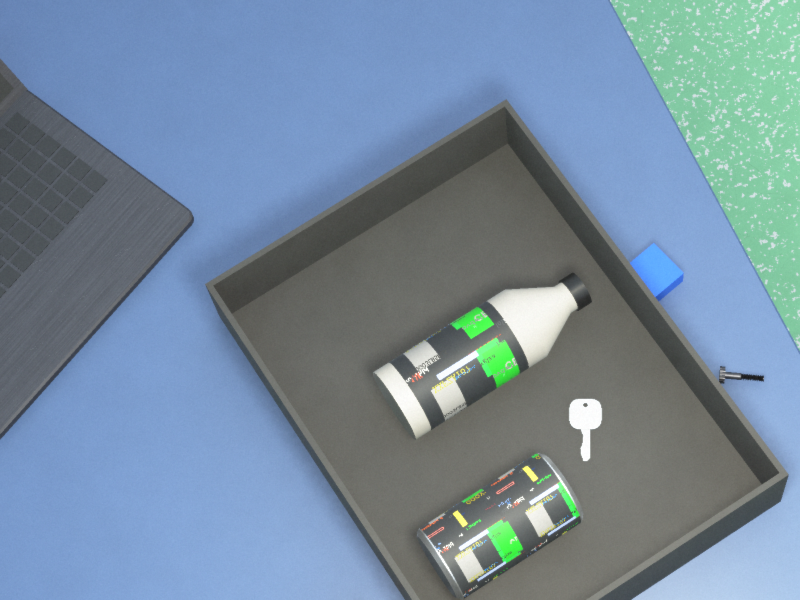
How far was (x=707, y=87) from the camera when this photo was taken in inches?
110.65

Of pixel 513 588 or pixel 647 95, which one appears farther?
pixel 647 95

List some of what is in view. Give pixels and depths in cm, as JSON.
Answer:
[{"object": "key", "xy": [585, 421], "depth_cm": 176.0}, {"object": "bottle", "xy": [477, 353], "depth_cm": 172.5}]

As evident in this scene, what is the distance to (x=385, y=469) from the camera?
1762mm

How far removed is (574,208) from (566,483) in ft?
0.80

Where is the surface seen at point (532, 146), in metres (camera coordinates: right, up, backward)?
(0.112, 0.129, -1.787)

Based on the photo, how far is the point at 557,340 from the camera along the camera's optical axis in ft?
5.88

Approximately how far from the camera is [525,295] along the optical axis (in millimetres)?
1746

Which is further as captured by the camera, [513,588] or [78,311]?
[78,311]

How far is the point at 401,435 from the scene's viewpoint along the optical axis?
1.77 metres

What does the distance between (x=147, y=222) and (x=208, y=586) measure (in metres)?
0.33

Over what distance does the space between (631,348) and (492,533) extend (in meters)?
0.22

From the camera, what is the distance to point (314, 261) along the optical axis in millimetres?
1834

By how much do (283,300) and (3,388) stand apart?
0.820 ft

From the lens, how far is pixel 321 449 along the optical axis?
1.77 meters

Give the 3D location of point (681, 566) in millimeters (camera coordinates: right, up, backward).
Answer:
(228, -215, -1713)

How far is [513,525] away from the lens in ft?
5.48
